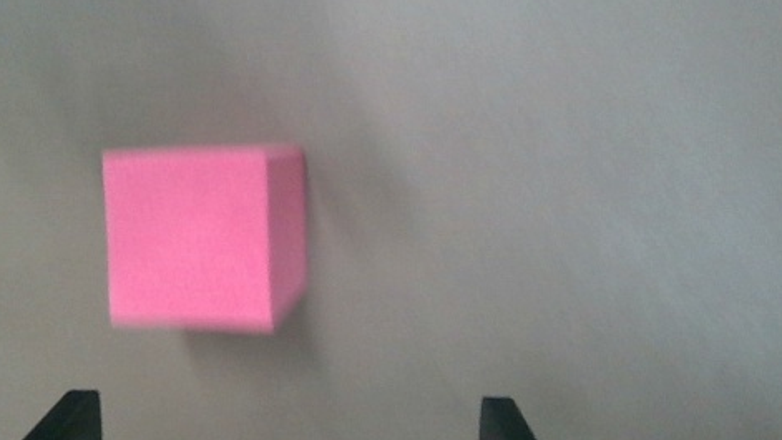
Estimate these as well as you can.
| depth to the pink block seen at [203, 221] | 218 millimeters |
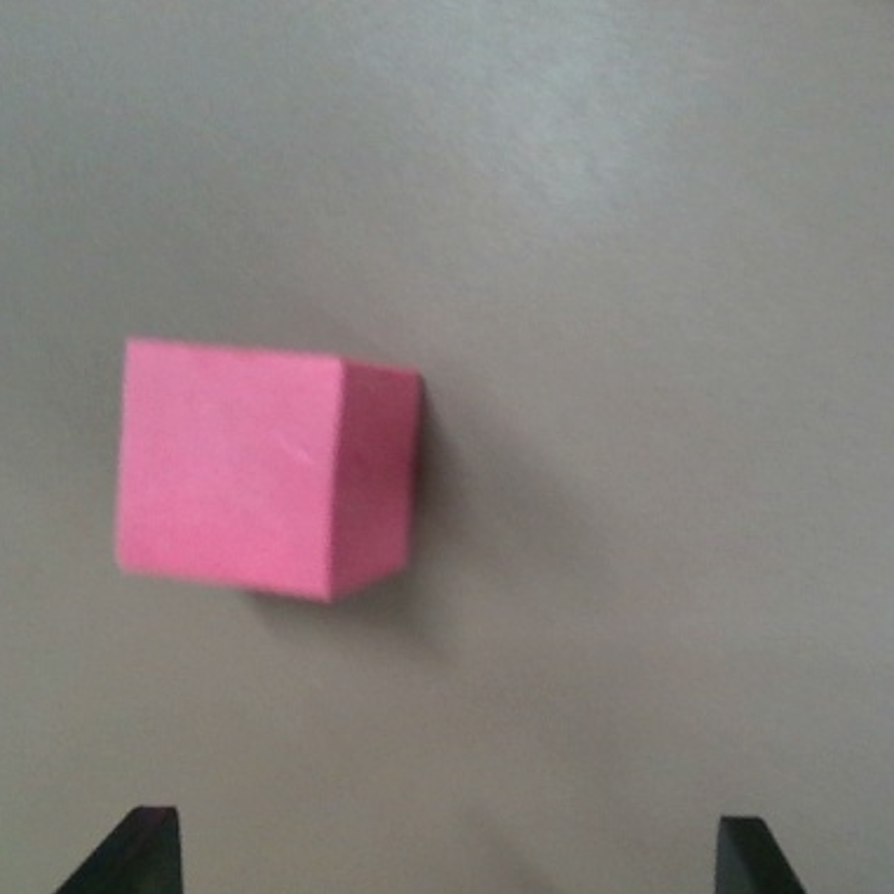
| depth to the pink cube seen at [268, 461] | 225 millimeters |
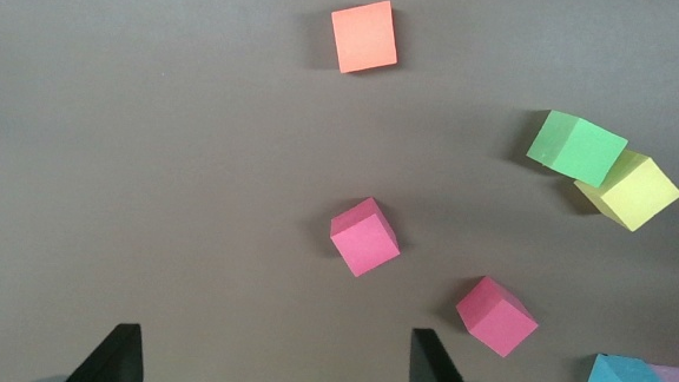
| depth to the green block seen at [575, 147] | 485 millimeters |
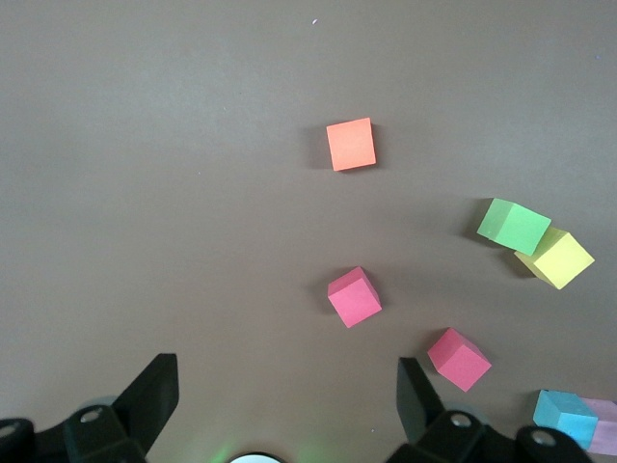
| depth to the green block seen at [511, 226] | 525 millimeters |
